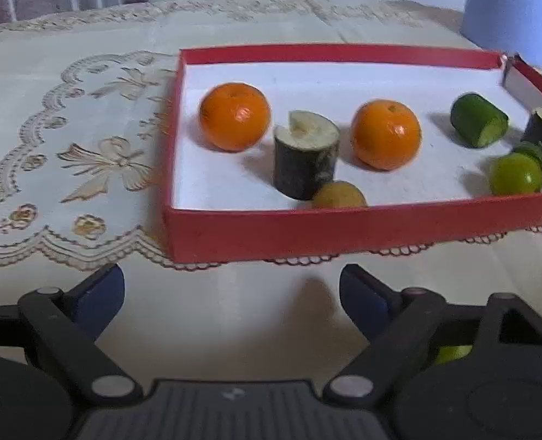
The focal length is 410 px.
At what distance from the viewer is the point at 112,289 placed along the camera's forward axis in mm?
125

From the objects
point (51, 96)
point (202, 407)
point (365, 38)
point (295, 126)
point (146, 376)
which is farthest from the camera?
point (365, 38)

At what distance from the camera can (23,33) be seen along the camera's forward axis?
16.96 inches

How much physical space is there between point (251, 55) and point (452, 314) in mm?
262

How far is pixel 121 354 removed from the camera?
0.146 meters

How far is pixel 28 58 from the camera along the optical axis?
36.6 cm

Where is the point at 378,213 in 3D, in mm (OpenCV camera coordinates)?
(46, -2, 170)

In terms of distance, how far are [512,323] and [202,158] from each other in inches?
7.68

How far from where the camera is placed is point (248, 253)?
0.181 m

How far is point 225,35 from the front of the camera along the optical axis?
41.0cm

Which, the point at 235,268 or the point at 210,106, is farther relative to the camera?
the point at 210,106

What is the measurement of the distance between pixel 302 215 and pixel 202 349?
6.7 centimetres

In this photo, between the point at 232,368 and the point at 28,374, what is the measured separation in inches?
3.79

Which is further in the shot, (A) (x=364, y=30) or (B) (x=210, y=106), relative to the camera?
(A) (x=364, y=30)

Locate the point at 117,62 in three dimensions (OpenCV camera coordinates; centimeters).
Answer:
(-14.8, -15.1, 35.4)

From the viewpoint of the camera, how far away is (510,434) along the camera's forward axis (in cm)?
4.8

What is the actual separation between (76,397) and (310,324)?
4.49 inches

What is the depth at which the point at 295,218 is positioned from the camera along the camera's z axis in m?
0.167

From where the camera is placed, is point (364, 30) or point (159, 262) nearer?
point (159, 262)

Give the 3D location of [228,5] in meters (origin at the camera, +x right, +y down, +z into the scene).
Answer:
(-0.056, -0.294, 0.505)

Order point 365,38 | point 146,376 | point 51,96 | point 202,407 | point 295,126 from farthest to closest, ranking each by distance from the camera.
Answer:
point 365,38 → point 51,96 → point 295,126 → point 146,376 → point 202,407

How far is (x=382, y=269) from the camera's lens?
187 millimetres

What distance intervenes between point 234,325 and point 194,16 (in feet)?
1.382
